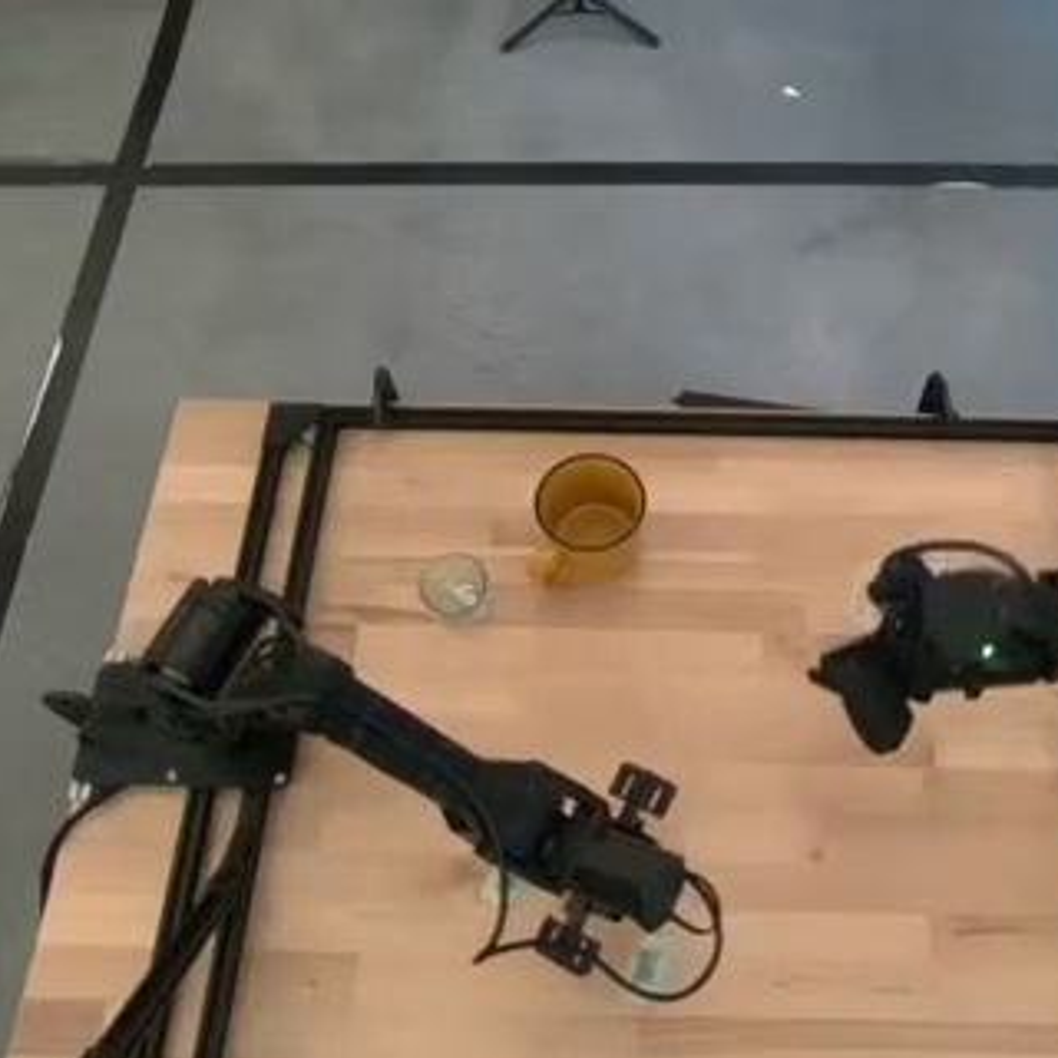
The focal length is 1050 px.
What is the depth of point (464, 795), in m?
0.746
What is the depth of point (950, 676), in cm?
80.8
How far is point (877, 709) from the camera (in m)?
0.778
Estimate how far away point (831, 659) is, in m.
0.911
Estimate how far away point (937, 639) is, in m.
0.802
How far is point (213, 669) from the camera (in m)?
0.683
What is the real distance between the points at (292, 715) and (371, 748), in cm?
5.7
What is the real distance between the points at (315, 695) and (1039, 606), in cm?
48.6
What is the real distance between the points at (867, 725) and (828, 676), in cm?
9.5
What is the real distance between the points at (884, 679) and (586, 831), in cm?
25.2
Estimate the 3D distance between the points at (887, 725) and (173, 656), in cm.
49.4
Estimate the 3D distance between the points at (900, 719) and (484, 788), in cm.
31.3
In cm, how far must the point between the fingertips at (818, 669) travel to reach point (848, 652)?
2.9
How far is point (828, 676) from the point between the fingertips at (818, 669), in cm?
3.2
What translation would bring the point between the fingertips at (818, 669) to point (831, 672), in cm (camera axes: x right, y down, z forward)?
0.6, 0.0, -3.7
